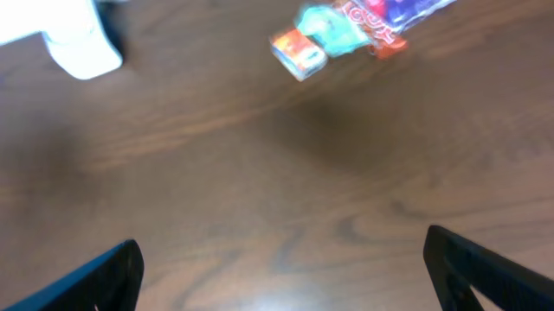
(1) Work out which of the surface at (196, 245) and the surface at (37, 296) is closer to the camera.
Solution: The surface at (37, 296)
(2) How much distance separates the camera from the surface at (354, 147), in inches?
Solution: About 15.3 in
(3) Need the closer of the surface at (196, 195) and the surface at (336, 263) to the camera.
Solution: The surface at (336, 263)
